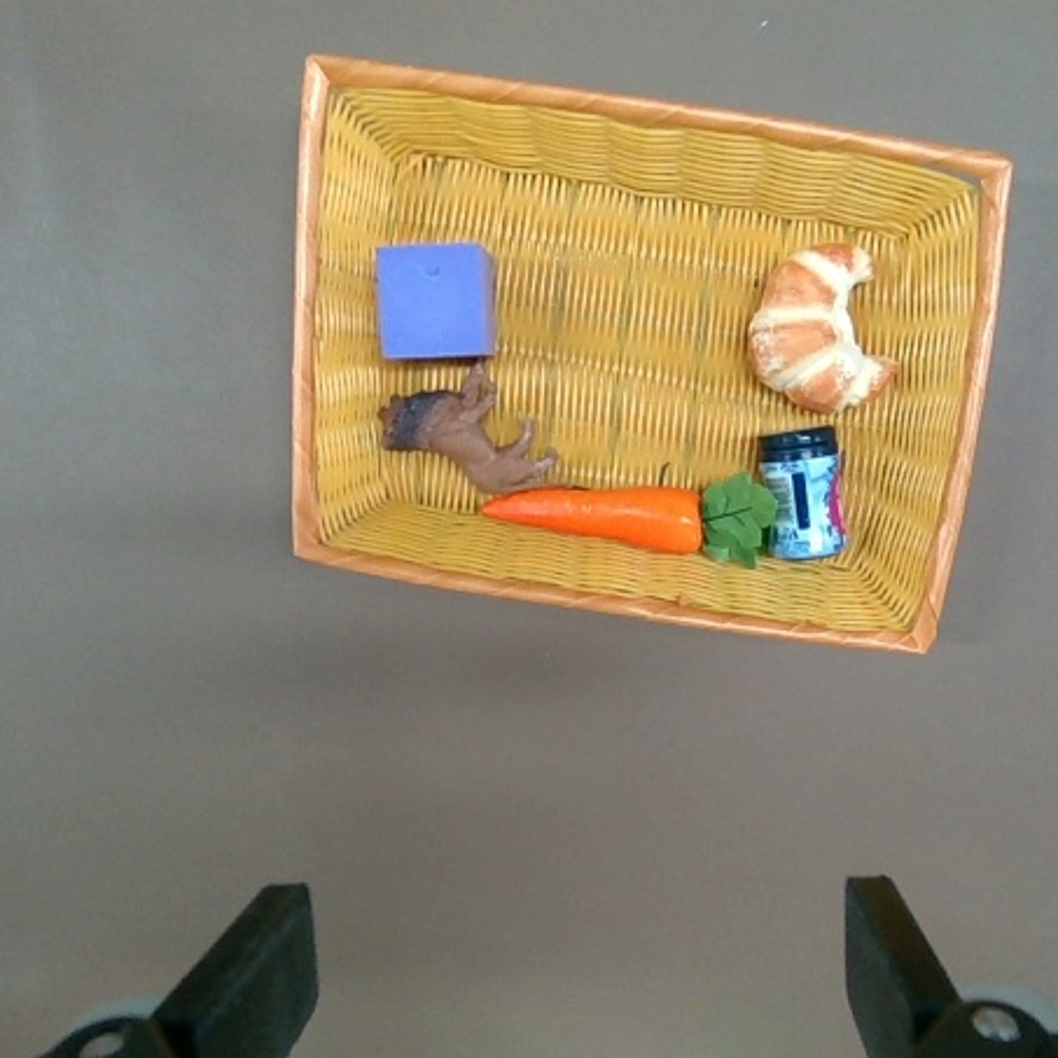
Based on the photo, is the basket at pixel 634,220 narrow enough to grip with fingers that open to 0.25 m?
no

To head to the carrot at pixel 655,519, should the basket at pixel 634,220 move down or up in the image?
down

